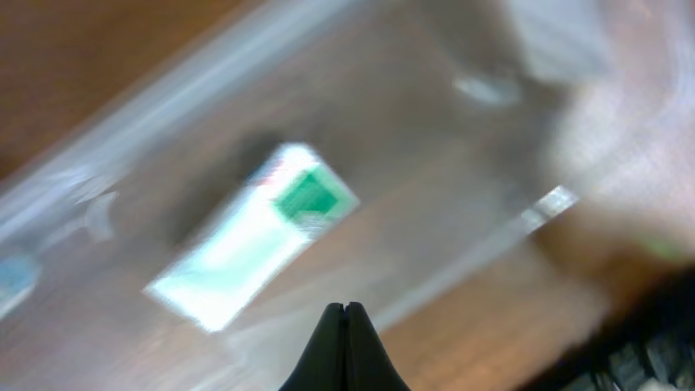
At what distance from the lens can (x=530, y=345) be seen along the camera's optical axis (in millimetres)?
319

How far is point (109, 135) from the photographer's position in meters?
0.208

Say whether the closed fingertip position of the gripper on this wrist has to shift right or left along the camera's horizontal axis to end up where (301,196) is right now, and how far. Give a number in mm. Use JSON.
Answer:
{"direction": "left", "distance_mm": 26}

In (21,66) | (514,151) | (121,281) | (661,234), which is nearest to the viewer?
(21,66)

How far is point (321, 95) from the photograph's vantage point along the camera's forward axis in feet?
0.733

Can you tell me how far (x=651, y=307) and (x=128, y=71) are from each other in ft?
1.543

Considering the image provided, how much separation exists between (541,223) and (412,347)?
0.482 ft

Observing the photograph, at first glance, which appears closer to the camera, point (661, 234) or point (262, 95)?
point (262, 95)

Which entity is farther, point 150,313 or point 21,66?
point 150,313

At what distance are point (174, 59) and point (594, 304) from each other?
38.8cm

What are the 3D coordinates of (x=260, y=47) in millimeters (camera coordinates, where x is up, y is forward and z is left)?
(89, 209, 53)

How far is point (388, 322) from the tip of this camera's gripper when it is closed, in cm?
20.3

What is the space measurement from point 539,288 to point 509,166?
0.117 m

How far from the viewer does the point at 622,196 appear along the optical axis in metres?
0.288

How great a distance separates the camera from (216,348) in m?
0.263

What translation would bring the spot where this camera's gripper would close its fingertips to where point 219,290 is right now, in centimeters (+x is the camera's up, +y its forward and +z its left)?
(-2.3, 11.6, 7.6)

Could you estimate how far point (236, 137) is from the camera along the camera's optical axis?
8.73 inches

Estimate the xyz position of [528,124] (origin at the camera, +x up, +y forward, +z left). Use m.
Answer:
(0.052, 0.254, -0.130)

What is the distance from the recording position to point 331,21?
0.212 metres

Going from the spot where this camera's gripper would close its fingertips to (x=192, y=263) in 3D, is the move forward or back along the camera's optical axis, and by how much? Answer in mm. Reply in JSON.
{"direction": "forward", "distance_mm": 108}

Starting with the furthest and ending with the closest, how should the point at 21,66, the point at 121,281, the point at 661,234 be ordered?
1. the point at 661,234
2. the point at 121,281
3. the point at 21,66

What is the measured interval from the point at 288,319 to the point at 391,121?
0.165 meters

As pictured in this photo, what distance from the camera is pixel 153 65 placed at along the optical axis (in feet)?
0.663

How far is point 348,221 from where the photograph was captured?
0.826 ft

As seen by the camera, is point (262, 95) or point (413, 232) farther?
point (413, 232)

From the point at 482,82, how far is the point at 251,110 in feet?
0.508

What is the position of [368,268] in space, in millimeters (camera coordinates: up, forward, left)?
(-55, 266, -15)
